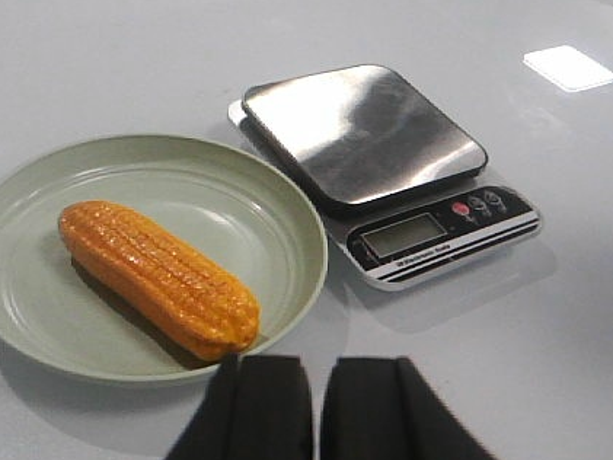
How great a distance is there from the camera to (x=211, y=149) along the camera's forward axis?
0.47 m

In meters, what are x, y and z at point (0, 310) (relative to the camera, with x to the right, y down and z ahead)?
(-0.156, 0.041, 0.371)

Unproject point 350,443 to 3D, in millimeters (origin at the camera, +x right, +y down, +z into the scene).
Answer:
(6, 28, 92)

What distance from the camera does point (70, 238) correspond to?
0.39 m

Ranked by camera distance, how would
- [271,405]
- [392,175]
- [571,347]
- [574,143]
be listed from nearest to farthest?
[271,405], [571,347], [392,175], [574,143]

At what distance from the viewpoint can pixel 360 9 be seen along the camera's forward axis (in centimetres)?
72.7

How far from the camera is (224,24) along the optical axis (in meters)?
0.67

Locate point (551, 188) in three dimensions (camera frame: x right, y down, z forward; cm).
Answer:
(18.7, -3.2, 54.3)

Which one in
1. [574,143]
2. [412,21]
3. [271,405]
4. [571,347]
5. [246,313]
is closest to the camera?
[271,405]

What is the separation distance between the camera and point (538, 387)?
15.75 inches

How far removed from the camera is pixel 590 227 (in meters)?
0.51

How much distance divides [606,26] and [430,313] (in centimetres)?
50.6

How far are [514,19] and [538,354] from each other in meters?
0.46

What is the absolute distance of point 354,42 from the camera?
0.67 m

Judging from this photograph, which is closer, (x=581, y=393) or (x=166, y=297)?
(x=166, y=297)

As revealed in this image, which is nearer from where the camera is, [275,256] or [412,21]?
[275,256]

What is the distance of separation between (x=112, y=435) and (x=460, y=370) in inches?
7.49

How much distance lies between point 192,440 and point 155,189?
391 mm

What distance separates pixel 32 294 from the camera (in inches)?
15.35

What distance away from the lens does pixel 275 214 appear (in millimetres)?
455

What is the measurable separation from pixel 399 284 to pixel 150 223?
0.15 meters

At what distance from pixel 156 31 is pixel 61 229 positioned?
297 millimetres

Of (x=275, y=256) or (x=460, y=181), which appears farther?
(x=460, y=181)
